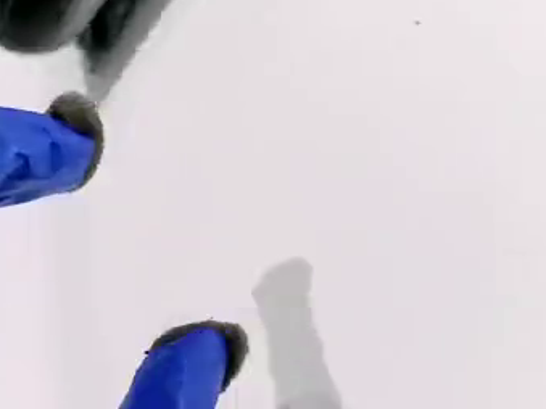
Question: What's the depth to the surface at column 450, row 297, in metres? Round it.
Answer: 0.14 m

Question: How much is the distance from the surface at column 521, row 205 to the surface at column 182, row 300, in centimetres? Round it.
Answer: 10 cm

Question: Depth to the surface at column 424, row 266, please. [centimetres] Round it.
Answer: 15 cm

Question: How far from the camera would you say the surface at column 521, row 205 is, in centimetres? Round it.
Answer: 14 cm

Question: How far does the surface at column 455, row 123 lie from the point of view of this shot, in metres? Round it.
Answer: 0.15 m

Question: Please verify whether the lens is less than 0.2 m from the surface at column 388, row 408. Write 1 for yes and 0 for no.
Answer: 1

